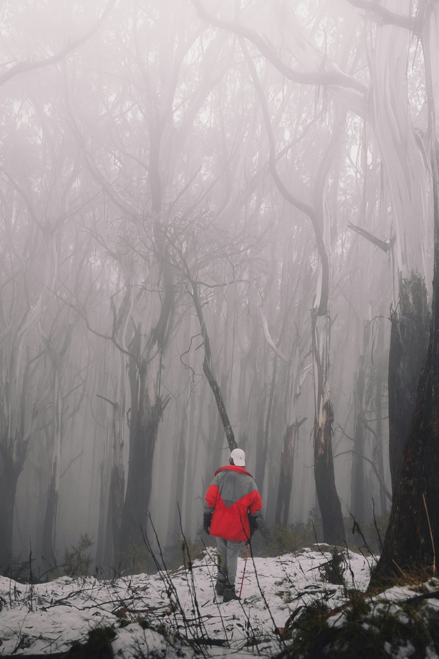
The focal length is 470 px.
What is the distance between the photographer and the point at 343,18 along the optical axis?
473 inches

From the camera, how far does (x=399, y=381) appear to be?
552cm

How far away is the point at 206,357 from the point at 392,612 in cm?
790

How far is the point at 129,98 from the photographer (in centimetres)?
1427

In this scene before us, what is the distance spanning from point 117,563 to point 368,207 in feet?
41.8

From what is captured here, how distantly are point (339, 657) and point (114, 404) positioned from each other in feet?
37.1

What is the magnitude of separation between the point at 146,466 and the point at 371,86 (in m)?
8.79

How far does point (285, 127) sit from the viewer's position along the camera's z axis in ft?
51.7

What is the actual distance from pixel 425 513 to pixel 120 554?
29.9ft

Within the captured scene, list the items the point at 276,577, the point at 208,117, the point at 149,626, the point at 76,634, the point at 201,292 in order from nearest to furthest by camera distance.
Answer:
the point at 149,626 → the point at 76,634 → the point at 276,577 → the point at 201,292 → the point at 208,117

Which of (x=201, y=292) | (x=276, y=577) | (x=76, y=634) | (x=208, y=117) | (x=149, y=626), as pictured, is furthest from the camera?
(x=208, y=117)

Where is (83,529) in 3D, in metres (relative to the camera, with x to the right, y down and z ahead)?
(-8.13, 11.95, 28.43)

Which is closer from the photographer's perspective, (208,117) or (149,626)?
(149,626)

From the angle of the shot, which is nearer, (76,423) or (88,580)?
(88,580)

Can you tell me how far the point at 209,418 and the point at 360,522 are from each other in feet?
26.6

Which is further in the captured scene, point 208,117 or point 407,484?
point 208,117

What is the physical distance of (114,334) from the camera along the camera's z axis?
37.6ft

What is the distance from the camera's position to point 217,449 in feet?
57.8

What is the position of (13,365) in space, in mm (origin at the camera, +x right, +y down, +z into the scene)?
(-5688, 1000, 13171)

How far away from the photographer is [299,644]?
1932 millimetres

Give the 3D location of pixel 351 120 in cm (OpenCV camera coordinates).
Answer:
(417, -657, 1482)

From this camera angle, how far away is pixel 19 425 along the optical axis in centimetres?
1305

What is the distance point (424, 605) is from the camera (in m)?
1.98
